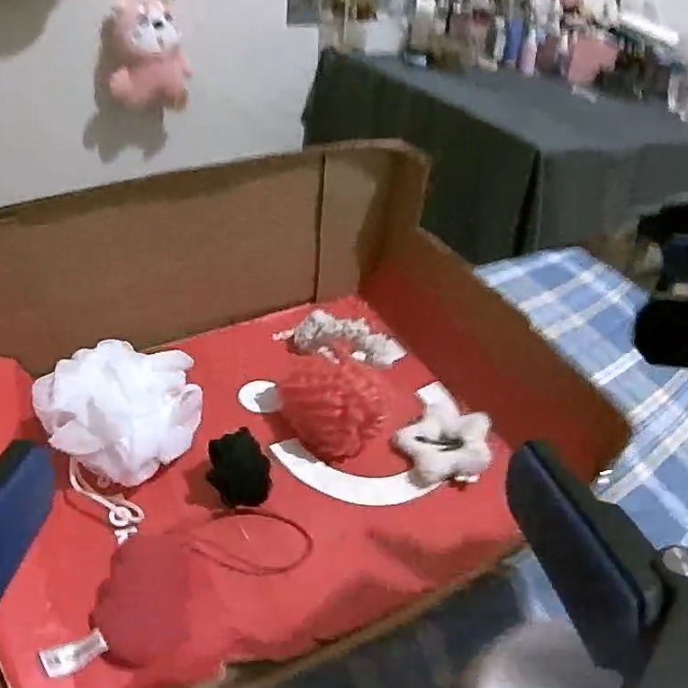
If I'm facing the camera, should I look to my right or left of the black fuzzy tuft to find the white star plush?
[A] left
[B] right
[A]
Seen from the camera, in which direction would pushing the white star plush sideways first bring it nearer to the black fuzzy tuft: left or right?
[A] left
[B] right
[A]
